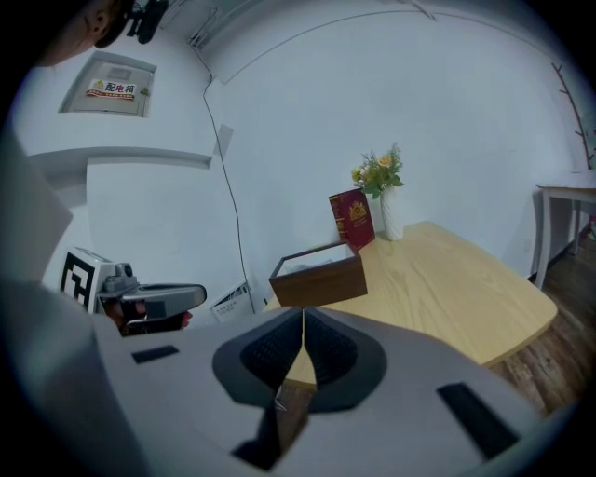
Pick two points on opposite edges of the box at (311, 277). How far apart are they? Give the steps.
True size ≈ 19.9 cm
Opposite edges: (272, 288), (363, 265)
Size in pixels = √((363 − 272)² + (288 − 265)²) = 94 px
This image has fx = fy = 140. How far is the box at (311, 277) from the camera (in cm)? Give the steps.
Distance = focal length × true size / size in pixels = 140 × 19.9 / 94 = 29.6 cm
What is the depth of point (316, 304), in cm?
30.0
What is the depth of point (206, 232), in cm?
69.0
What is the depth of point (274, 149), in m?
0.69
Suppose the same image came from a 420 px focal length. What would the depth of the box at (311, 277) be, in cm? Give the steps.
Distance = focal length × true size / size in pixels = 420 × 19.9 / 94 = 88.9 cm
